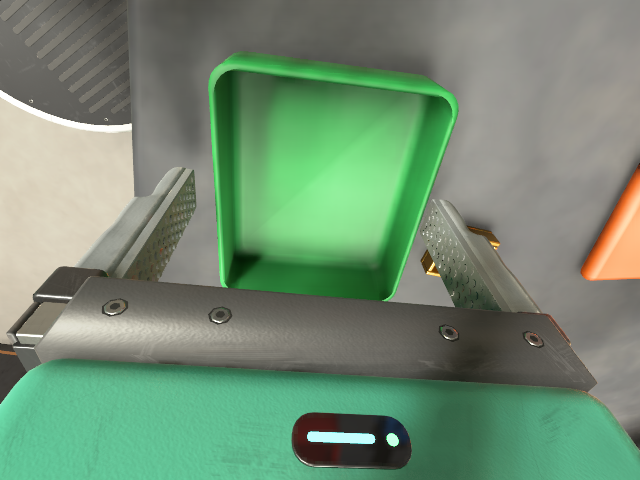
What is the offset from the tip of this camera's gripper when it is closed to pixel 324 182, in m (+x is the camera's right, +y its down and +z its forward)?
(0.005, -0.014, 0.024)

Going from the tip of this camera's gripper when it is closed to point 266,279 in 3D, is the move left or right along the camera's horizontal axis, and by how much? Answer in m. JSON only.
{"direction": "left", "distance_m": 0.030}

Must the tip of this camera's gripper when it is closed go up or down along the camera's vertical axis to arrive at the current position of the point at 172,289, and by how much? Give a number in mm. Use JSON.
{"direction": "down", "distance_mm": 29}

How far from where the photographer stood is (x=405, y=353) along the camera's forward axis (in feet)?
0.230

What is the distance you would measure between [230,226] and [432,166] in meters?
0.110

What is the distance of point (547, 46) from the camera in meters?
0.156

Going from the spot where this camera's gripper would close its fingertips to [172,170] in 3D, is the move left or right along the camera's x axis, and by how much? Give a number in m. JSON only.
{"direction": "left", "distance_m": 0.061}

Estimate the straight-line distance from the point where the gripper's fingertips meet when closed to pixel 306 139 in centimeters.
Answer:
3.5

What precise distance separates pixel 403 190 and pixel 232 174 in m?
0.093

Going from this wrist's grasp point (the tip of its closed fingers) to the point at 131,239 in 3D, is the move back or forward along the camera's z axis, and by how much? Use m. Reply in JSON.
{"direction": "back", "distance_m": 0.059}

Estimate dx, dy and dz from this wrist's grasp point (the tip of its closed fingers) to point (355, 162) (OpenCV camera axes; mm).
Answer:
(21, -23, 18)

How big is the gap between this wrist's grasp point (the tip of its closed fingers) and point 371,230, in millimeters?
57

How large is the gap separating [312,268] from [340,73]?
11.9 centimetres

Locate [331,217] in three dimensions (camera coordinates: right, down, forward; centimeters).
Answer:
(0.7, -1.3, 20.2)

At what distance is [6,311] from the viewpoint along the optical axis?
4.460 feet

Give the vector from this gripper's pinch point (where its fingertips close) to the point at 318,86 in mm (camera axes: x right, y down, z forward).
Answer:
(2, -54, -4)

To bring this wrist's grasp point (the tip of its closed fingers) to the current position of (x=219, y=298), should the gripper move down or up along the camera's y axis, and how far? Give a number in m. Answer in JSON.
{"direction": "down", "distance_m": 0.031}

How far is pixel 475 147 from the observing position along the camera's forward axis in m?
0.183

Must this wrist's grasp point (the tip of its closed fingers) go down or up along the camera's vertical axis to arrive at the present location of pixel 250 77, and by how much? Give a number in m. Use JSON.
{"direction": "up", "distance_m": 0.057}

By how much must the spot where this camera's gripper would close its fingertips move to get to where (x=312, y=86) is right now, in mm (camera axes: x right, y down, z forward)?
(-1, -54, -5)
